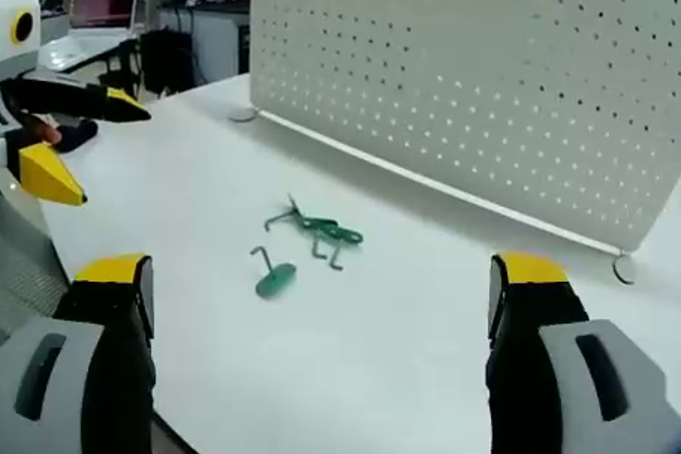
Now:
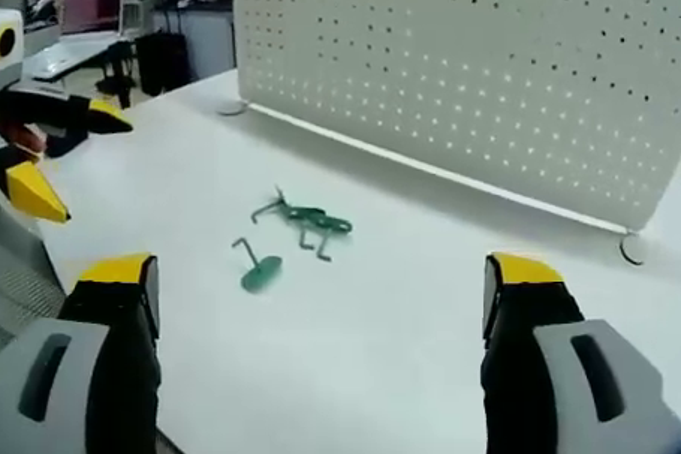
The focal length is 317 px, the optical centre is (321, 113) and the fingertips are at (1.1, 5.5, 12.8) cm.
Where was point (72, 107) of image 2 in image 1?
[90, 94]
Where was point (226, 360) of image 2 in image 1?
[240, 365]
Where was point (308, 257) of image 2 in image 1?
[320, 267]
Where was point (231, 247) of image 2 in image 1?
[249, 255]
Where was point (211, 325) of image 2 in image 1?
[225, 330]
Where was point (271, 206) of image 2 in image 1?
[285, 215]
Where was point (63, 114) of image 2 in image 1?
[80, 102]
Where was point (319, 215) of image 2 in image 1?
[332, 225]
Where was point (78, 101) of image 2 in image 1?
[96, 89]
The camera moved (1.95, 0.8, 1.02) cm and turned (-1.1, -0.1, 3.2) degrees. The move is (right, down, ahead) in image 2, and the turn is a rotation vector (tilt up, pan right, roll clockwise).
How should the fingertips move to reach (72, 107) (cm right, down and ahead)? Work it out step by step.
Same point in image 1: (90, 94)
Lens distortion: too large to triangulate
Depth ~ 21.3 cm
Right of the camera ~ -21.7 cm
Down from the camera ~ -0.5 cm
Offset = (right, down, depth) - fingertips = (-21.7, -0.5, 21.3) - (1.1, 5.5, 12.8) = (-22.8, -6.0, 8.5) cm
Would the fingertips close on that exact spot? no
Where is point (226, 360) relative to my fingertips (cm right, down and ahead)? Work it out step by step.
Same point in image 1: (240, 365)
Lens distortion: too large to triangulate
Depth ~ 17.5 cm
Right of the camera ~ -7.1 cm
Down from the camera ~ 18.5 cm
Offset = (right, down, depth) - fingertips = (-7.1, 18.5, 17.5) - (1.1, 5.5, 12.8) = (-8.2, 13.0, 4.7) cm
Would the fingertips close on that exact spot? no
